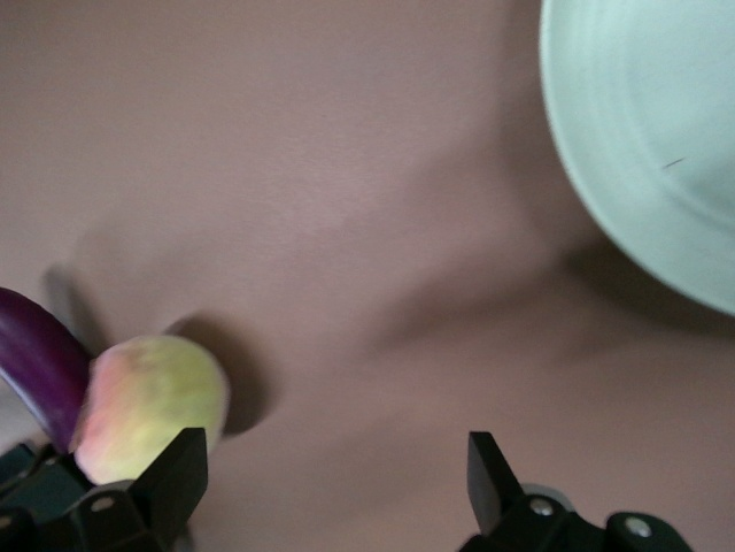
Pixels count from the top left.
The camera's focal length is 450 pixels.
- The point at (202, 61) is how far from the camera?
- 22.5 centimetres.
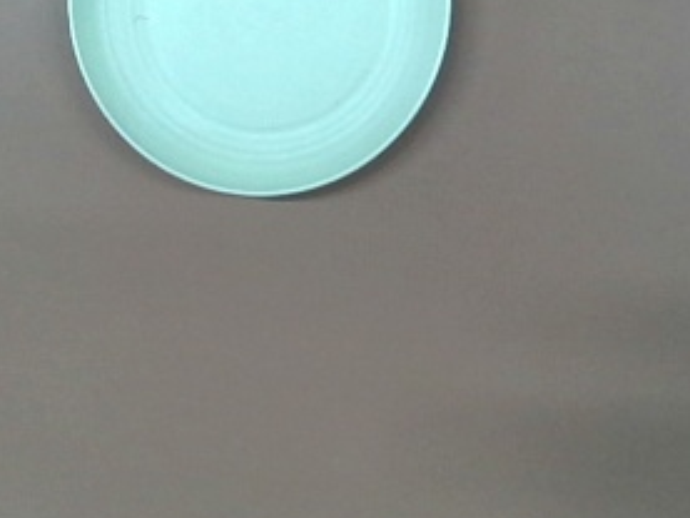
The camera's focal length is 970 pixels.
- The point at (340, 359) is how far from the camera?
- 62.5 centimetres.
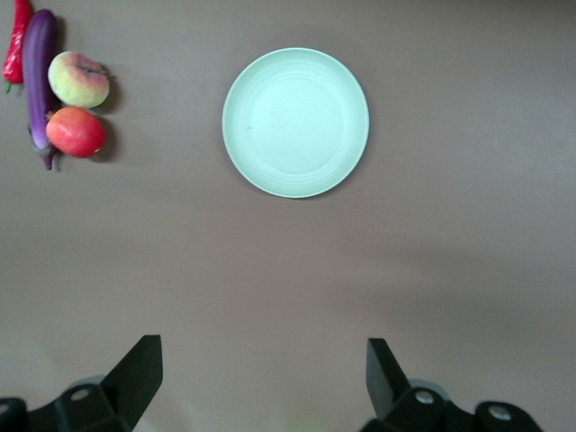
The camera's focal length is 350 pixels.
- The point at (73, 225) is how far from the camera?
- 63.4 centimetres.
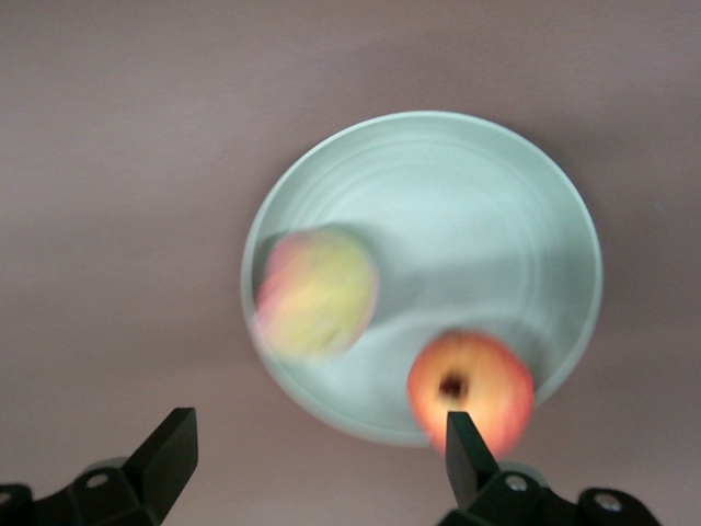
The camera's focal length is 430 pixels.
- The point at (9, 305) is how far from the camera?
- 32.7 centimetres.
